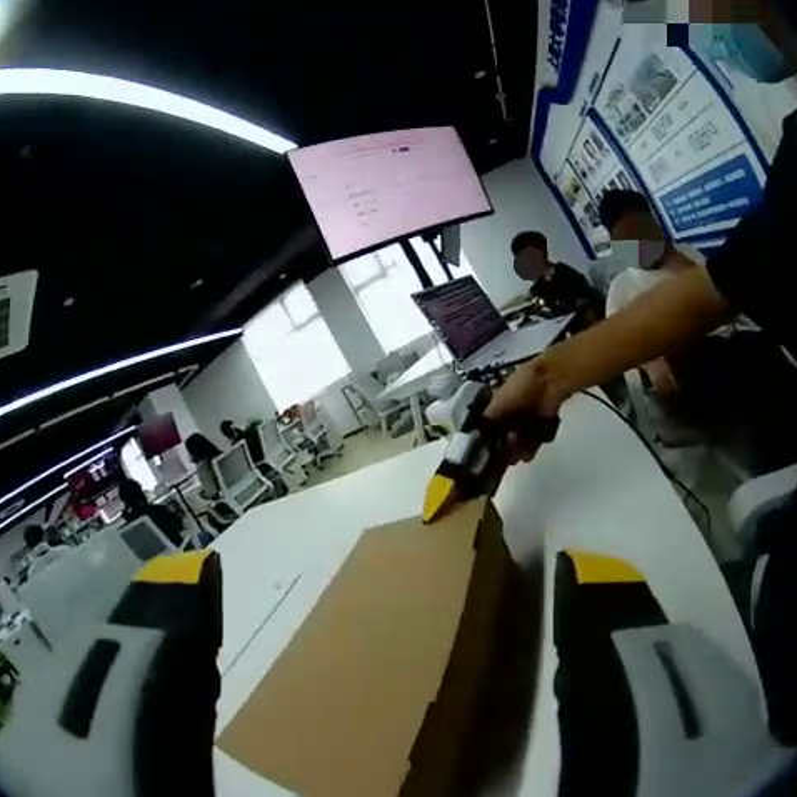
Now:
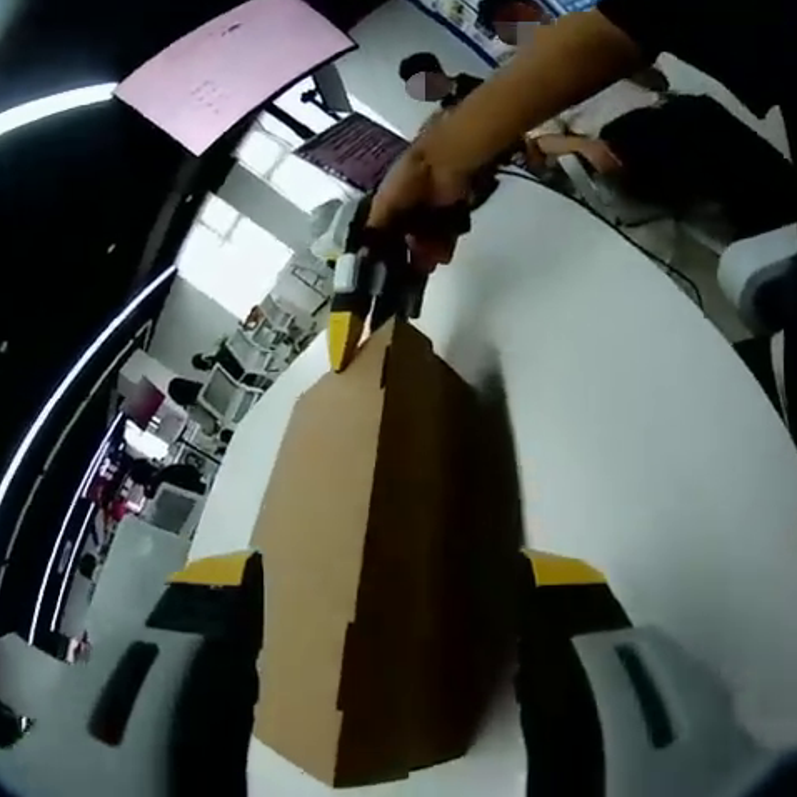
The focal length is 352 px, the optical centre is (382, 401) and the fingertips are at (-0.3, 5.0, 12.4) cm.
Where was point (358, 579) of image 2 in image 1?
[435, 695]
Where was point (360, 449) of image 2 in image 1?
[447, 594]
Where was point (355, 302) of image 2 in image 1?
[458, 473]
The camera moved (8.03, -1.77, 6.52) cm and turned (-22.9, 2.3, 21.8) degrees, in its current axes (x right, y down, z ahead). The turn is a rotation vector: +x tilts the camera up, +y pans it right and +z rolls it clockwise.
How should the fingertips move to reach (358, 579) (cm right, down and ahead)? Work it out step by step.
In image 1: (435, 695)
Lens distortion: too large to triangulate
Estimated depth ≈ 14.0 cm
Right of the camera ≈ -1.0 cm
Down from the camera ≈ 7.8 cm
From the fingertips = (right, down, depth) - fingertips = (-1.0, 7.8, 14.0) - (-0.3, 5.0, 12.4) = (-0.7, 2.8, 1.6) cm
Is that point where the fingertips would close? no
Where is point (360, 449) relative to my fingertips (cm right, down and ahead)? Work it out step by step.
In image 1: (447, 594)
Lens distortion: too large to triangulate
Estimated depth ≈ 20.0 cm
Right of the camera = (x - centre x) · depth / focal length = (360 - 382) · 20.0 / 352 = -1.2 cm
Down from the camera = (y - centre y) · depth / focal length = (449 - 401) · 20.0 / 352 = 2.7 cm
From the fingertips = (right, down, depth) - fingertips = (-1.2, 2.7, 20.0) - (-0.3, 5.0, 12.4) = (-0.9, -2.3, 7.6) cm
Is that point where the fingertips would close? no
